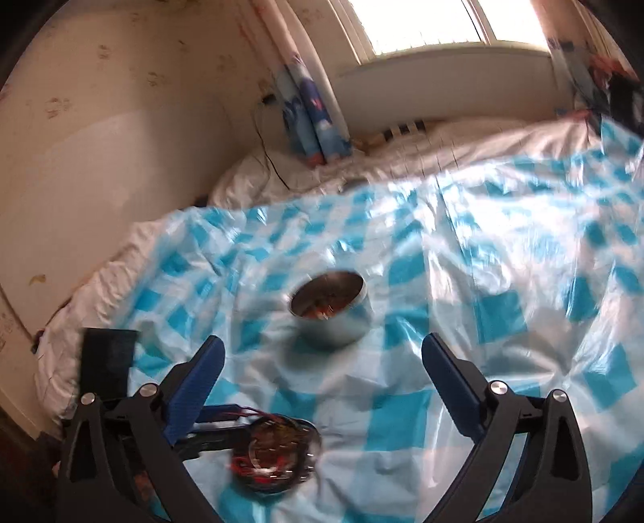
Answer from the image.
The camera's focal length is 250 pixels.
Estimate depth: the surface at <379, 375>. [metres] 0.218m
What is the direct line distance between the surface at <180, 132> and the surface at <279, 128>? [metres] 0.490m
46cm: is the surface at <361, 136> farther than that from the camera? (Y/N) Y
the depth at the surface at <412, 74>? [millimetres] 770mm
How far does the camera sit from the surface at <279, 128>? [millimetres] 1074mm
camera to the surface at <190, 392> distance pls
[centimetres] 7.2cm
